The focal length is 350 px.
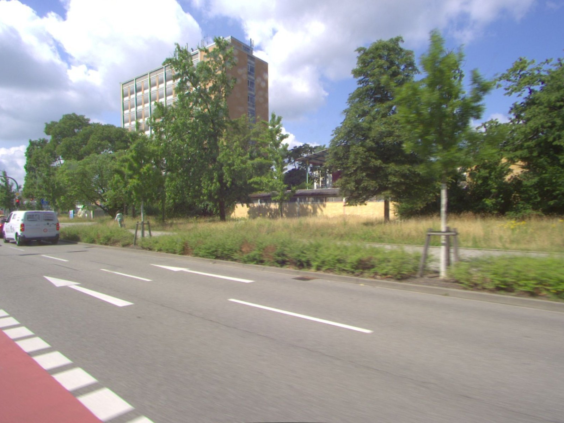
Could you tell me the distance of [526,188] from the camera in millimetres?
21373

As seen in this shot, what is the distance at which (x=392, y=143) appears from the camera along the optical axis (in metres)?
19.4

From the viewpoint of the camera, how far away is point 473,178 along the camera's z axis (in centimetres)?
2152

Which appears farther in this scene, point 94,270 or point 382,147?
point 382,147

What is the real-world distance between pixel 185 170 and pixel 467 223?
71.3 ft

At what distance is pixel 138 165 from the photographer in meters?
16.5

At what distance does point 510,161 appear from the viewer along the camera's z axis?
2228cm

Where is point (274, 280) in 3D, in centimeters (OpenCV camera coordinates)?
(-20, 165, 860)

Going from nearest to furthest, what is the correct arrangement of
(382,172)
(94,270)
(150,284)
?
1. (150,284)
2. (94,270)
3. (382,172)

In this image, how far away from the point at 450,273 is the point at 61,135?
78.8 m

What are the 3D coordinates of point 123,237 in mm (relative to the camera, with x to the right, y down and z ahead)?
(-8284, 1298, 18115)

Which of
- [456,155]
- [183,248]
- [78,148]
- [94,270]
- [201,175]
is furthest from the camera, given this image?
[78,148]

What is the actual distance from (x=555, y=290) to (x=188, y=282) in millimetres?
7415

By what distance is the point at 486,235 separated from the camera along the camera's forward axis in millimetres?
12909

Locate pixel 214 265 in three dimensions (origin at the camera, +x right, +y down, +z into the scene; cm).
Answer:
(-219, 168, 1118)

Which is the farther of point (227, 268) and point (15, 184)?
point (15, 184)

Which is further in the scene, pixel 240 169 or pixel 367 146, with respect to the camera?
pixel 240 169

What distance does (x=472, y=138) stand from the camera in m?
7.06

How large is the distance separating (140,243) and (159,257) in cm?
308

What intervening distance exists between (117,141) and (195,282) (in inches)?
2692

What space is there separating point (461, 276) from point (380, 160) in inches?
512

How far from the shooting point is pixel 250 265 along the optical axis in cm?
1058

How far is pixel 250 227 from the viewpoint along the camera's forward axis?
21553mm
